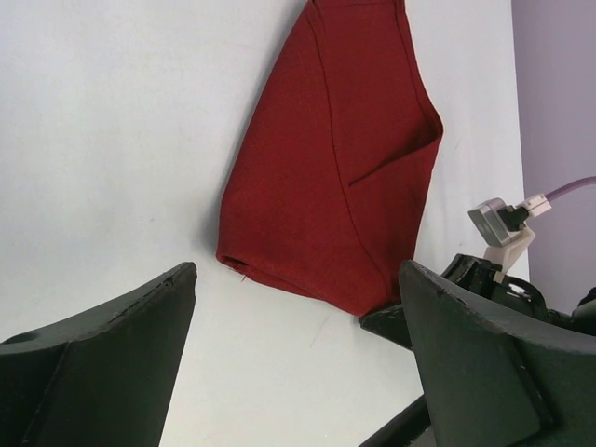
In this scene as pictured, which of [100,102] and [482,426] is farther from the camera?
[100,102]

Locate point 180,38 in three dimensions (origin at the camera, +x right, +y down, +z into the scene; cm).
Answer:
(-7.7, -12.2, 24.5)

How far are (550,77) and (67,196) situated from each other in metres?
0.802

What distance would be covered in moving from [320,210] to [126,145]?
158 millimetres

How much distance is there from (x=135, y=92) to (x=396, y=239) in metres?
0.277

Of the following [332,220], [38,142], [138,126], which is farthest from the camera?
[332,220]

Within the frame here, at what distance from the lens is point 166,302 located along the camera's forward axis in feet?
0.385

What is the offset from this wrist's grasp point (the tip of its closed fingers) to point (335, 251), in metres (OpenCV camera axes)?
(0.036, 0.008, 0.173)

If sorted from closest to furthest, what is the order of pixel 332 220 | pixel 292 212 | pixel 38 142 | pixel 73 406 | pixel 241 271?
pixel 73 406, pixel 38 142, pixel 241 271, pixel 292 212, pixel 332 220

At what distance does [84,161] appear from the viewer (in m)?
0.207

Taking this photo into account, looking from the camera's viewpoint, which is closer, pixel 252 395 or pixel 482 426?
pixel 482 426

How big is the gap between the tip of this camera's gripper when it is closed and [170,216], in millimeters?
121

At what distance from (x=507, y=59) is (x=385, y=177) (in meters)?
0.442

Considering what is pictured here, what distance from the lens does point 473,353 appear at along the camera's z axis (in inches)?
3.40

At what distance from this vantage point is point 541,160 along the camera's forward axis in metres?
0.700

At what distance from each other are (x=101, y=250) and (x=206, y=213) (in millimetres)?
70

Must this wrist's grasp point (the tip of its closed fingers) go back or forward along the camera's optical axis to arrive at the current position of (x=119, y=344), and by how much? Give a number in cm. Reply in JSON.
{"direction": "back", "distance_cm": 6.2}

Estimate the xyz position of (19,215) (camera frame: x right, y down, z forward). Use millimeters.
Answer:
(-141, -3, 187)

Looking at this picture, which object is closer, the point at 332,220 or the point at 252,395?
the point at 252,395

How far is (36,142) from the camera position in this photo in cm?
19.3

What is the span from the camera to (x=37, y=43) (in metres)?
0.194

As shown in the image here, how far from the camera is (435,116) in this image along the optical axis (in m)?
0.437

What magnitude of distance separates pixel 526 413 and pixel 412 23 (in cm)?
46.2

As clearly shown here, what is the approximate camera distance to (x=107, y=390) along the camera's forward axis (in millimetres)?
82

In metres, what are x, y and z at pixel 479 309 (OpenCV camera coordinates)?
(0.046, 0.022, 0.092)

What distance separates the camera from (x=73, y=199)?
0.203 m

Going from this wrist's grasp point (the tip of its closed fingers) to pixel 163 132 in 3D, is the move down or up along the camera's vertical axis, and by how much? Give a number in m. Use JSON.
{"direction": "up", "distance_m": 0.075}
